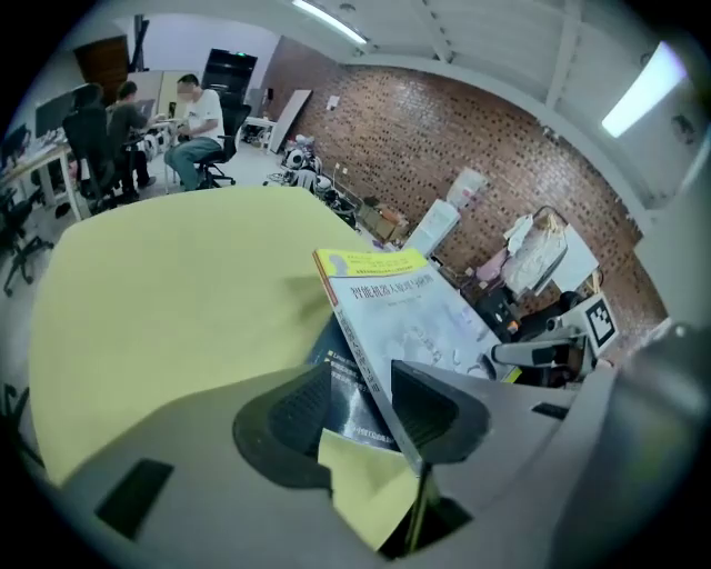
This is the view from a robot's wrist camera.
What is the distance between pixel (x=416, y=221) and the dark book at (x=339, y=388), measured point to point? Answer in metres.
Close to 2.478 metres.
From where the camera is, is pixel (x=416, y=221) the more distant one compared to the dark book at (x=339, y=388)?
Yes.
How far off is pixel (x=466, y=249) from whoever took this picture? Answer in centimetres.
Close to 194.4 centimetres.
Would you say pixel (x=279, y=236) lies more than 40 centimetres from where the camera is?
No.
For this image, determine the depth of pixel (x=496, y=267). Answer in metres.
Around 1.402 metres.
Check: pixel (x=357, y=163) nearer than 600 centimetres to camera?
Yes.
